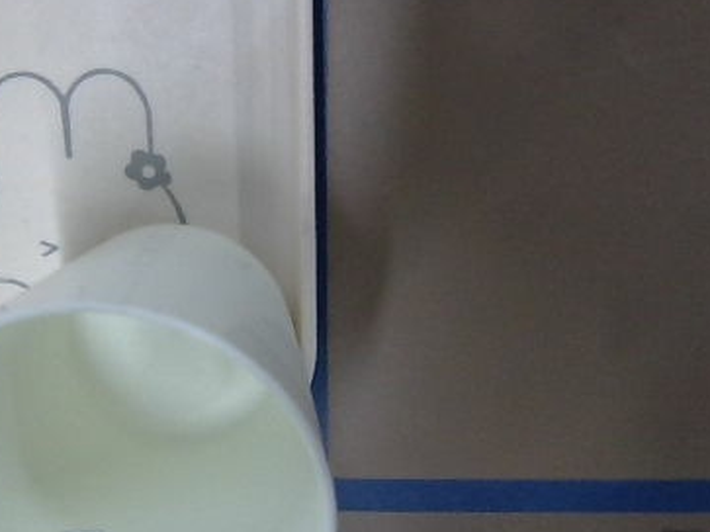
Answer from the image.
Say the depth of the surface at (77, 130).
0.210 metres
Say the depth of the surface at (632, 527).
0.249 metres
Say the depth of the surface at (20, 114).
0.209 metres
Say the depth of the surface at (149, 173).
0.214 metres
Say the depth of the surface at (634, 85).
0.212 metres
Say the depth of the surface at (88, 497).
0.202 metres
